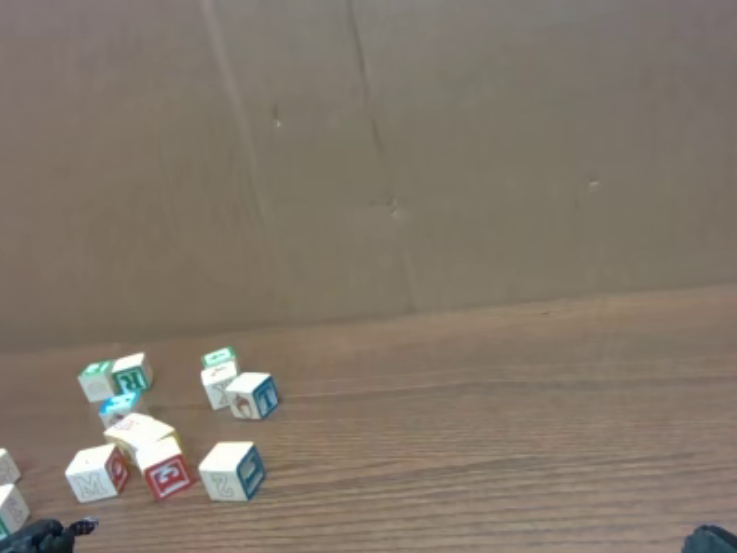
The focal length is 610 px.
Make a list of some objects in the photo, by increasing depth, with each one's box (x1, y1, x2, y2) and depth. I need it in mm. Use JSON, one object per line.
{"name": "white letter block", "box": [199, 441, 266, 501], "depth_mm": 409}
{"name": "white letter block", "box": [136, 436, 194, 501], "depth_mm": 440}
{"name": "white letter block", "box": [65, 445, 130, 503], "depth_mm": 448}
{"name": "white letter block", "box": [104, 413, 175, 464], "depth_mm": 482}
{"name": "white letter block", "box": [225, 372, 279, 419], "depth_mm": 508}
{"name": "white letter block", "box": [99, 391, 145, 428], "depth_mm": 527}
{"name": "white letter block", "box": [201, 359, 238, 410], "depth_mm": 538}
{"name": "white letter block", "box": [112, 354, 153, 393], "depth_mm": 608}
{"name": "white letter block", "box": [78, 361, 119, 402], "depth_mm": 610}

